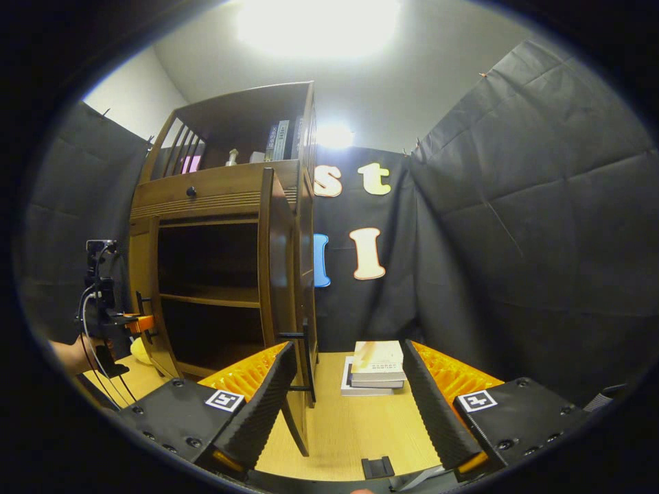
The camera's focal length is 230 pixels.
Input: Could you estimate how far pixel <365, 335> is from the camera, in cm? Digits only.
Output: 113
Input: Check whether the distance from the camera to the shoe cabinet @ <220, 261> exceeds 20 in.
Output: Yes
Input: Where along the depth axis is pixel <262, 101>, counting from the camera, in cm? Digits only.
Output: 63
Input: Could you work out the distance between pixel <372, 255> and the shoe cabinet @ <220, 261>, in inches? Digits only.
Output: 31
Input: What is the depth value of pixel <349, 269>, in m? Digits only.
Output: 1.17
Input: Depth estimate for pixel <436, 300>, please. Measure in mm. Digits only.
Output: 997
